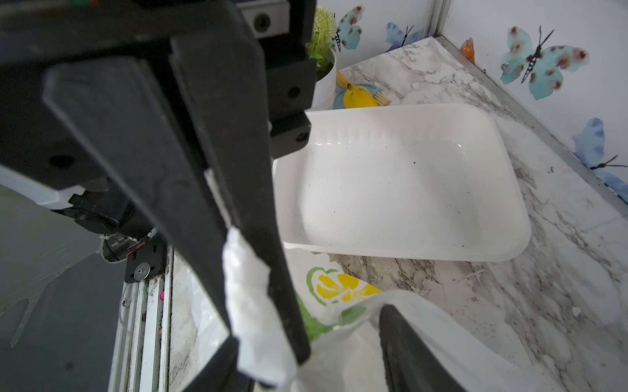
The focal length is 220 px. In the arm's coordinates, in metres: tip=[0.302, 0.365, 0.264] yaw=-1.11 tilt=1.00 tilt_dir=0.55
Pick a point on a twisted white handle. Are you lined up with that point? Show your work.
Twisted white handle: at (251, 305)
Where the gripper would land if it went straight down: (339, 328)
Gap right in the picture: about -0.011 m
Gap up in the picture: about 0.001 m
Picture right, in the arm's axes = (cos(yaw), sin(yaw)) = (cos(-1.11), sin(-1.11)) = (0.445, -0.896)
Picture up, in the arm's axes = (-sin(yaw), cos(yaw)) = (0.896, 0.445)
Move = gap right * picture right + gap up * picture up = -0.011 * (0.445, -0.896) + 0.001 * (0.896, 0.445) = (-0.004, 0.010) m
Goal = tip + move = (0.302, 0.365) + (-0.004, 0.010) = (0.298, 0.375) m
Length of the move = sqrt((-0.004)^2 + 0.010^2) = 0.011 m
Lined up (within 0.02 m)? 0.011 < 0.02, so yes
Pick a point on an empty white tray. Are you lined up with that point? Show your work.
Empty white tray: at (407, 189)
Where the gripper would land if it went straight down: (339, 328)
Gap right in the picture: about 0.129 m
Gap up in the picture: about 0.198 m
Picture right, in the arm's axes = (cos(yaw), sin(yaw)) = (cos(-1.11), sin(-1.11)) = (0.445, -0.896)
Picture up, in the arm's axes = (-sin(yaw), cos(yaw)) = (0.896, 0.445)
Move = gap right * picture right + gap up * picture up = 0.129 * (0.445, -0.896) + 0.198 * (0.896, 0.445) = (0.235, -0.027) m
Goal = tip + move = (0.302, 0.365) + (0.235, -0.027) = (0.537, 0.338) m
Length of the move = sqrt(0.235^2 + (-0.027)^2) = 0.237 m
Lined up (within 0.02 m)? 0.237 >= 0.02, so no
